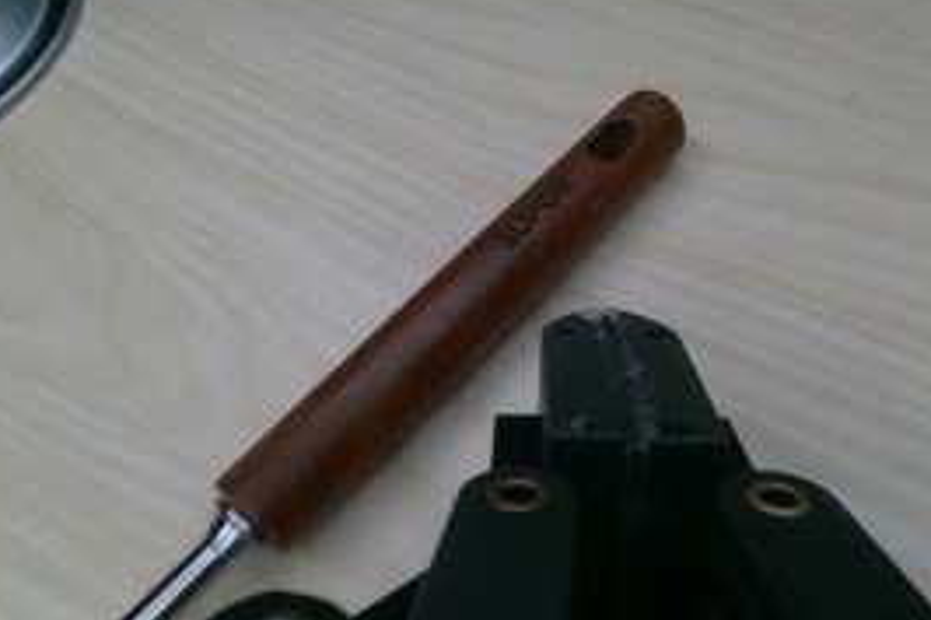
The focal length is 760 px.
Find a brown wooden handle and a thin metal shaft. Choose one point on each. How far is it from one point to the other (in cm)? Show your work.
Brown wooden handle: at (330, 443), depth ≈ 13.1 cm
Thin metal shaft: at (232, 534), depth ≈ 13.4 cm
Gap in the image plane ≈ 2.5 cm
Depth gap = 13.4 - 13.1 = 0.3 cm
Total distance = sqrt(gap in the image plane^2 + depth gap^2) = sqrt(2.5^2 + 0.3^2) = 2.5 cm
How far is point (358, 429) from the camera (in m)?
0.134
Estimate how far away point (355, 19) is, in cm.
21.8
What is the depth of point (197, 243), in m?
0.175
